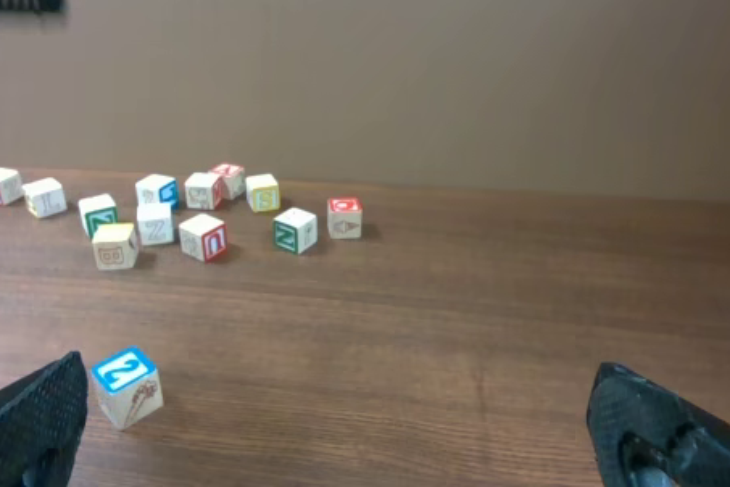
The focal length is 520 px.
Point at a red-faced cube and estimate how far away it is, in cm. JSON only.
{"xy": [345, 205], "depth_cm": 51.3}
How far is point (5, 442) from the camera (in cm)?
7.2
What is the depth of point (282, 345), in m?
0.376
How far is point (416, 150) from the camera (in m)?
0.616
